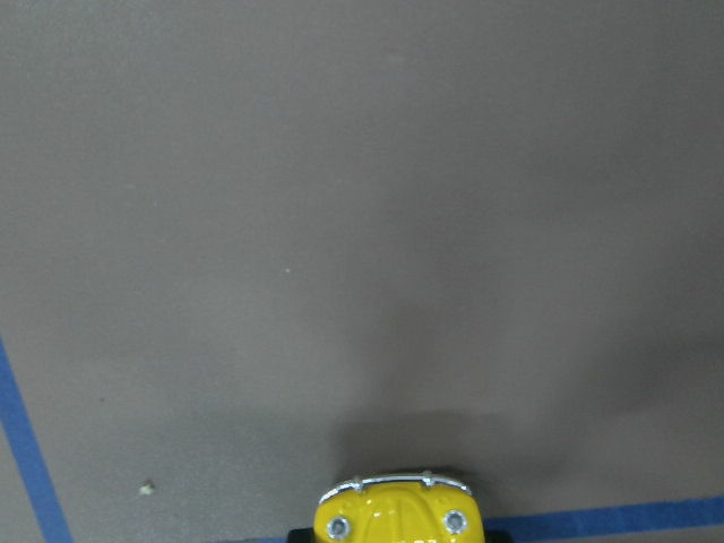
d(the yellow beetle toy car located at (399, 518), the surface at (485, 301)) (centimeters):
6
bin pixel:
Not in the image
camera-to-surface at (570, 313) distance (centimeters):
15
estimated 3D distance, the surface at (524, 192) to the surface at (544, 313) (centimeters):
3
